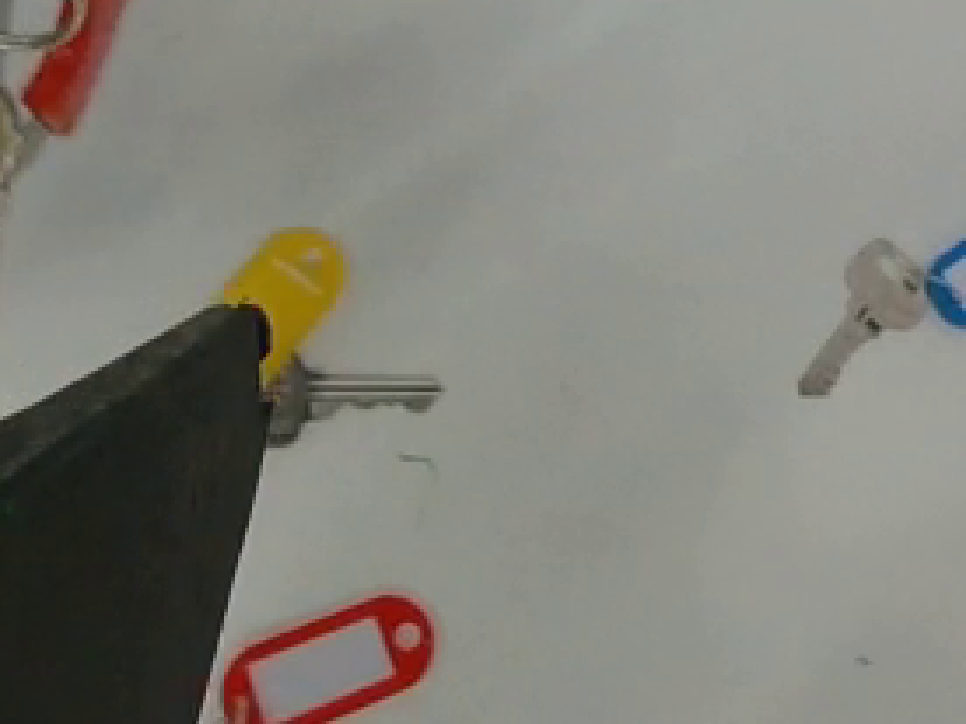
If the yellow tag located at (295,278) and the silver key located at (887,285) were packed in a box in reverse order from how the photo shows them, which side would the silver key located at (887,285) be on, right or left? left
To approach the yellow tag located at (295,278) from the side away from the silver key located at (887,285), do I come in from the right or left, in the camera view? left
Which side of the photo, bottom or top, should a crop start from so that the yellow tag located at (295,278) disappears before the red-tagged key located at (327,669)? top
